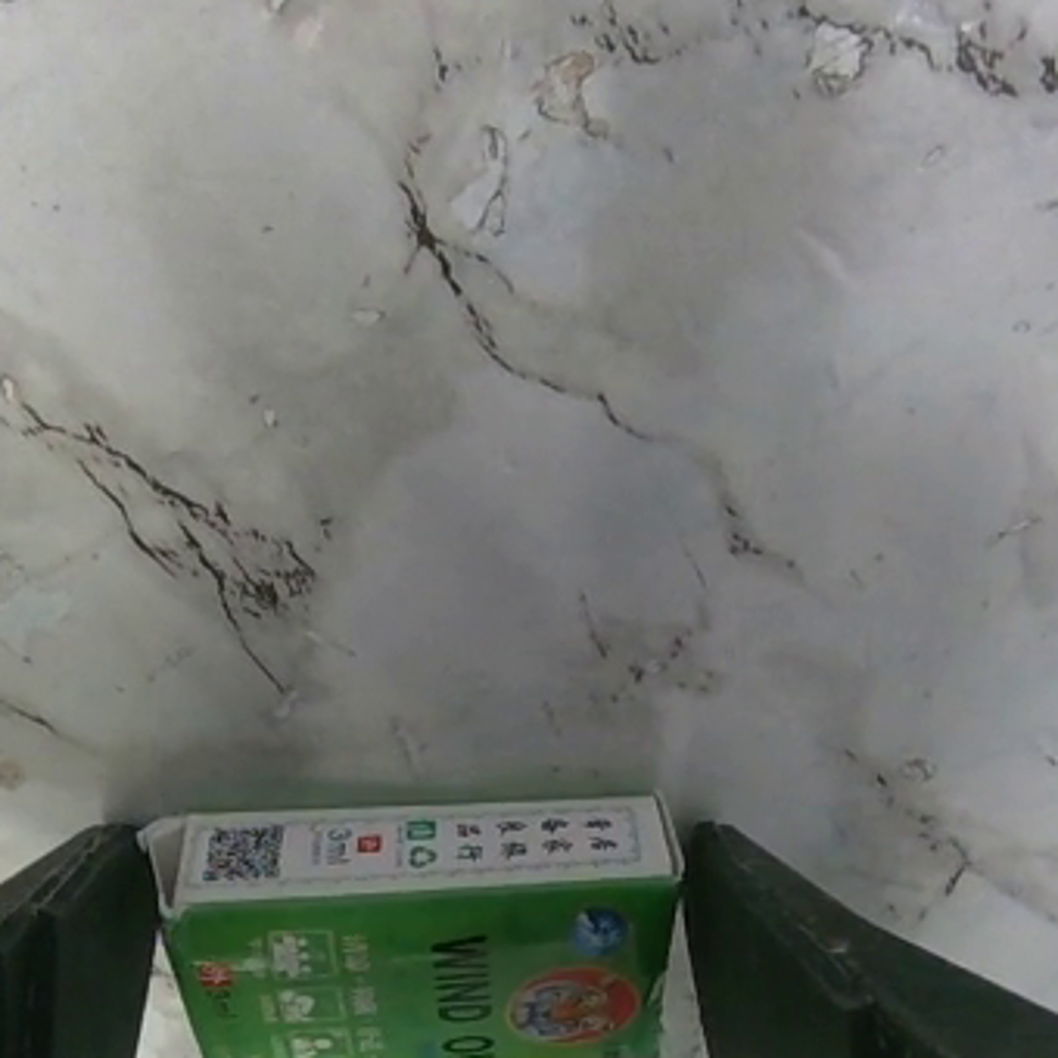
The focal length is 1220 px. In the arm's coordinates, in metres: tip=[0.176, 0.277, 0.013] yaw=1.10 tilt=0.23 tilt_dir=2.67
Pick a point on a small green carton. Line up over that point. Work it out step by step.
Small green carton: pixel (393, 944)
Going straight down, the gripper lands at: (413, 850)
Gap right in the picture ≈ -0.001 m
Gap up in the picture ≈ 0.004 m
Picture right, in the arm's axes = (cos(yaw), sin(yaw)) = (cos(1.10), sin(1.10)) = (0.454, 0.891)
Picture up, in the arm's axes = (-sin(yaw), cos(yaw)) = (-0.891, 0.454)
Move = gap right × picture right + gap up × picture up = -0.001 × (0.454, 0.891) + 0.004 × (-0.891, 0.454) = (-0.004, 0.001) m
New position = tip + move = (0.176, 0.277) + (-0.004, 0.001) = (0.172, 0.278) m
Length of the move = √((-0.004)² + 0.001²) = 0.004 m
Lined up already (within 0.02 m)? 0.004 < 0.02, so yes
